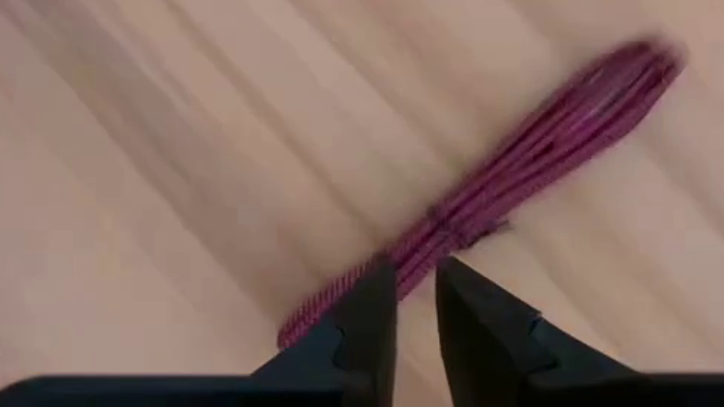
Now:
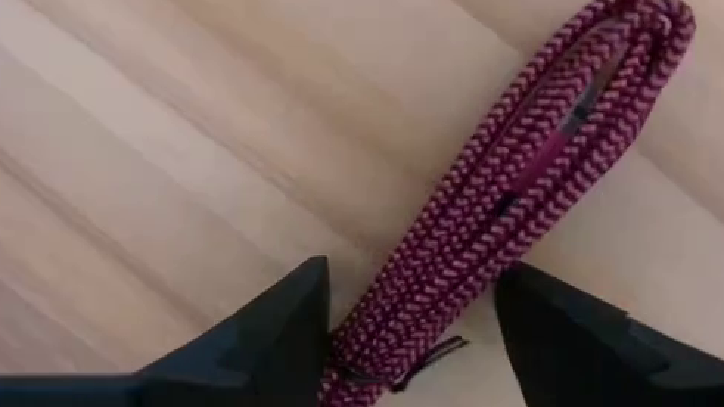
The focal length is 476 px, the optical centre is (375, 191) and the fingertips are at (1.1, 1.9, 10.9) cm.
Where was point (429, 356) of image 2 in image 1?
[491, 228]
